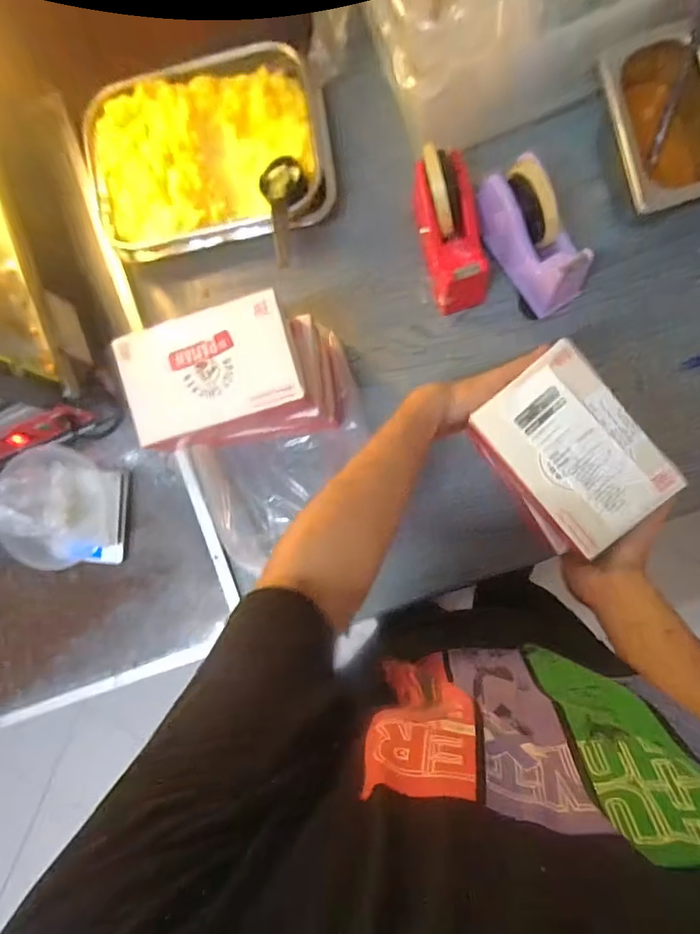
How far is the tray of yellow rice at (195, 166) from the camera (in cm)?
63.2
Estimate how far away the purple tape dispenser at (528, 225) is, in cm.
58.8
